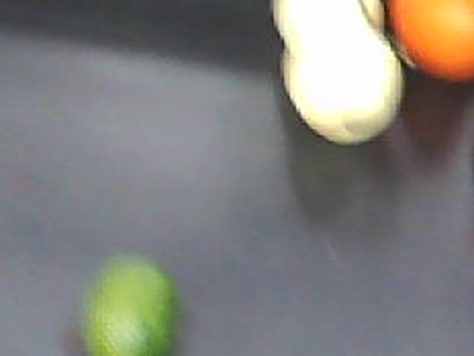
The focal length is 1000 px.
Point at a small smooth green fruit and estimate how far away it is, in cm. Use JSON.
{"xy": [131, 309], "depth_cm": 55.9}
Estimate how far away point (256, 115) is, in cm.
76.4
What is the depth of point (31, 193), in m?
0.68
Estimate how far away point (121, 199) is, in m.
0.69
